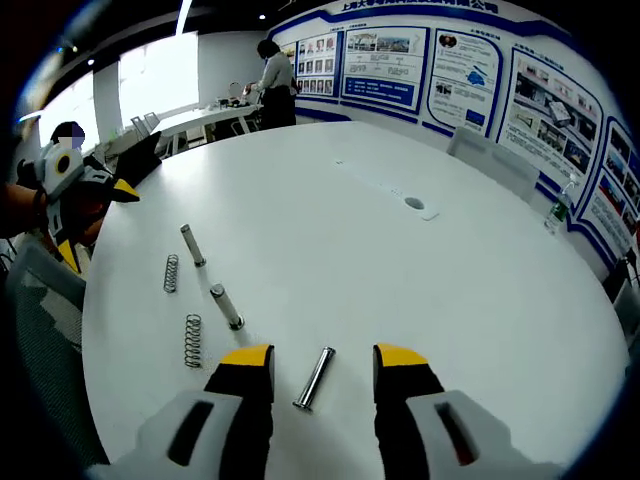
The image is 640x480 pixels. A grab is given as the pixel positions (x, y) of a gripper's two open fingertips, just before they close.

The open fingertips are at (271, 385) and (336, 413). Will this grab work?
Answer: Yes

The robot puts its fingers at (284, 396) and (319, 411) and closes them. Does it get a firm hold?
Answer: Yes

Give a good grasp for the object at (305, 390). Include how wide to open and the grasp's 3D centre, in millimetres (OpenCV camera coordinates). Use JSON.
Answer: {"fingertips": [[295, 423], [335, 336]], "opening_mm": 87, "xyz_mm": [-5, 107, 149]}

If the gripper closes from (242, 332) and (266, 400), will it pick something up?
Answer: No

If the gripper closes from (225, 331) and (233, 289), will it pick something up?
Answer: Yes

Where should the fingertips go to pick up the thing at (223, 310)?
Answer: [[204, 297], [256, 322]]

